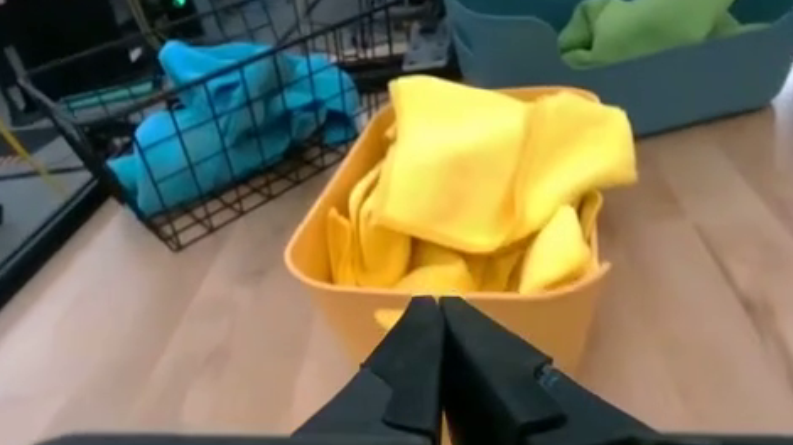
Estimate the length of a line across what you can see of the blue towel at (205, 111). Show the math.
Physical size ≈ 18.9 cm
Edges: (136, 139), (329, 62)
Size in the image = √((329 - 136)² + (139 - 62)²) = 208 px
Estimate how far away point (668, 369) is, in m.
0.27
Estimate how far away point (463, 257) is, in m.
0.27
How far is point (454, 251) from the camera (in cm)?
27.1
